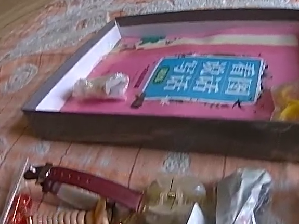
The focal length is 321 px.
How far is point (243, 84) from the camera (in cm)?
31.4
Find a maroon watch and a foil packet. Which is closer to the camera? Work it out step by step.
Maroon watch: pixel (89, 183), depth ≈ 22.3 cm
Foil packet: pixel (238, 217), depth ≈ 19.1 cm
Depths: 19.1 < 22.3
Closer to the camera: foil packet
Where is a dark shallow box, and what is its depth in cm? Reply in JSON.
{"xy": [188, 134], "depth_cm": 25.0}
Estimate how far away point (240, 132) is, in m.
0.230
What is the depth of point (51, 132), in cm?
30.8
